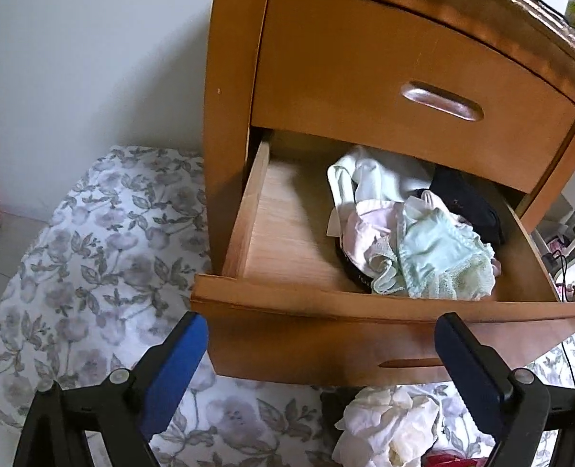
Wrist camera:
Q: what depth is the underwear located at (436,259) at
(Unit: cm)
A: About 24.7 cm
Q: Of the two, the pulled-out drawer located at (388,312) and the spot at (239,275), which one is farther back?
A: The spot at (239,275)
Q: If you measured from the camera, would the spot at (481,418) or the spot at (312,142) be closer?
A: The spot at (481,418)
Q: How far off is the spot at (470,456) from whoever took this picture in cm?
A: About 28.3 cm
